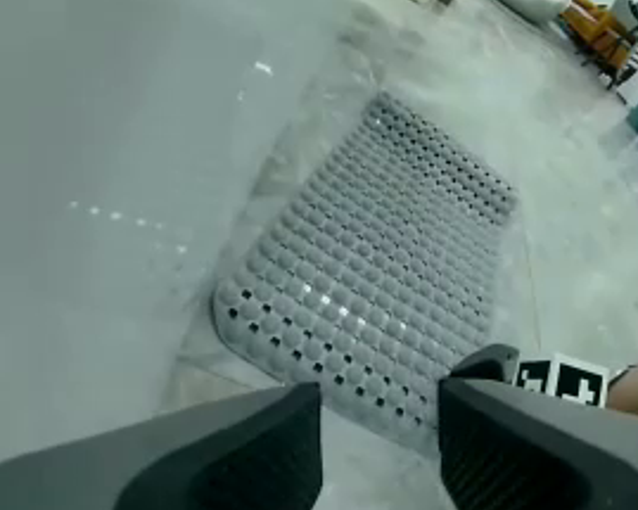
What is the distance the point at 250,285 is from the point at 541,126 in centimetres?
121.2

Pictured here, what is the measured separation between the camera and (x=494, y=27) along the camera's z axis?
1.661 metres

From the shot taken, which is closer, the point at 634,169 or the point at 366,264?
the point at 366,264

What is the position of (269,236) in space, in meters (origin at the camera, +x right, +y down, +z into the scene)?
(-0.064, -0.024, 0.462)

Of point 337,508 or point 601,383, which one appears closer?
point 601,383

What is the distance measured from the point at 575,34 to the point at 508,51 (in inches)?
121.32

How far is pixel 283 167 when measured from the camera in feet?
1.744

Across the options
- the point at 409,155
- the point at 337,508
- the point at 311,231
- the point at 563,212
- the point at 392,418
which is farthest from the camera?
the point at 563,212

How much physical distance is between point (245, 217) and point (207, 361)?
0.188m

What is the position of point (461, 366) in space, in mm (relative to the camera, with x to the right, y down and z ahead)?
(180, 148, 436)

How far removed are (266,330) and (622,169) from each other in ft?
5.871

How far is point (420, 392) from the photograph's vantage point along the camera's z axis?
16.83 inches

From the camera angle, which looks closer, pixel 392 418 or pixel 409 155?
pixel 392 418

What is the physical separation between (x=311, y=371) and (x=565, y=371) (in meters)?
0.255

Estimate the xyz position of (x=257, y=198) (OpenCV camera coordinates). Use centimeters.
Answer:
(-8.5, -7.7, 48.7)

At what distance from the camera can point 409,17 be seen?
1.138m

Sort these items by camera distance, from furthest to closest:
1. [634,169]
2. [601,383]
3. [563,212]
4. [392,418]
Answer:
[634,169]
[563,212]
[392,418]
[601,383]

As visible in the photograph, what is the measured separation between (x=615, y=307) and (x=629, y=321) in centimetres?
6.4

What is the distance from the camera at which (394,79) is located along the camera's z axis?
0.826 meters

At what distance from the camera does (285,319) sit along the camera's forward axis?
0.416m

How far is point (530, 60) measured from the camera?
1583 millimetres

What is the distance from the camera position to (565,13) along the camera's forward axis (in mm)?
3259

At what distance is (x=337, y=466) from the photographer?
0.353 meters
